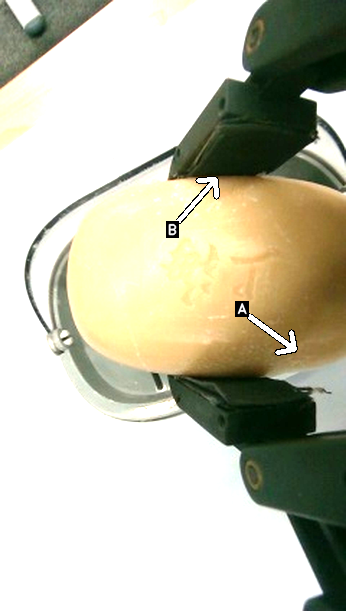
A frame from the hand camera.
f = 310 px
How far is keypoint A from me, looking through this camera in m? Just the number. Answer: 0.080
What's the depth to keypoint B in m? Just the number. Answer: 0.085
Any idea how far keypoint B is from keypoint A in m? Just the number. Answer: 0.050
